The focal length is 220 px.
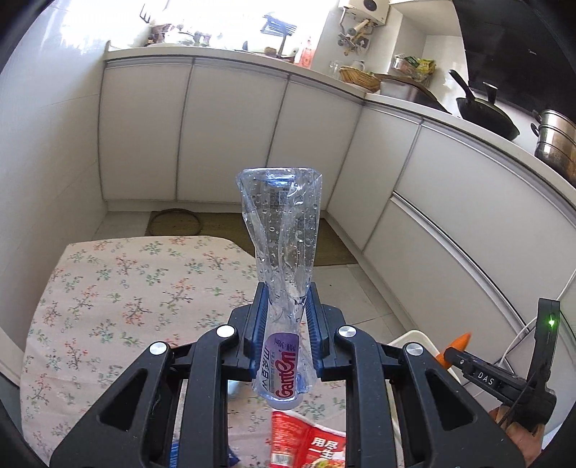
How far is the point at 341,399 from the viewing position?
0.28m

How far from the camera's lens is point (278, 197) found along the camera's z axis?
0.10 meters

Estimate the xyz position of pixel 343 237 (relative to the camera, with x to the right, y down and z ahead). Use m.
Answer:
(0.302, 0.011, 1.172)

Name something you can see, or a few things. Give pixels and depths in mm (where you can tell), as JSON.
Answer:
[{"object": "floral table", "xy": [119, 288], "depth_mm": 318}, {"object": "crushed clear plastic bottle", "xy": [283, 252]}]

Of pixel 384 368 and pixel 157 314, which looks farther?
pixel 157 314

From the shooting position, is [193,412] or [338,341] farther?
[338,341]

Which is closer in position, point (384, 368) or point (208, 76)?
point (384, 368)

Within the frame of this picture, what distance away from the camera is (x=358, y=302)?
844 mm

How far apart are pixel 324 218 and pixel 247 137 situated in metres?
0.67

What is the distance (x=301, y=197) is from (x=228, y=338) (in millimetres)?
65

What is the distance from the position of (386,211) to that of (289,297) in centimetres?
85.0

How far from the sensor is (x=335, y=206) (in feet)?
3.87

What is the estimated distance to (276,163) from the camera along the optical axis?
999mm

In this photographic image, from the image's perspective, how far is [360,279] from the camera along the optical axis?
96.5cm

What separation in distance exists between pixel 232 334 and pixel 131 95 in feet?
3.23

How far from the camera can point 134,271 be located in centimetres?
35.9

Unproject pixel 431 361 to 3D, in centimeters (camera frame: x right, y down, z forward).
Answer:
(4.8, 4.3, 5.4)

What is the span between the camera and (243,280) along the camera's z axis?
17.58 inches
